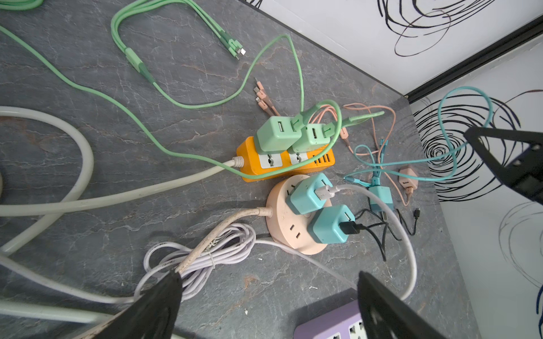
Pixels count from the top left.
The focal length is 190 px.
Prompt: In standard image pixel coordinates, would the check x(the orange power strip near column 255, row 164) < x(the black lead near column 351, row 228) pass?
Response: yes

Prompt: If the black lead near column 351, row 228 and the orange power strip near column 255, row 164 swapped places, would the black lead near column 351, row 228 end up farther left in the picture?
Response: yes

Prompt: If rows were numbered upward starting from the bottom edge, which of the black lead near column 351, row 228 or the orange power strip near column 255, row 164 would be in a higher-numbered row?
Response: the orange power strip

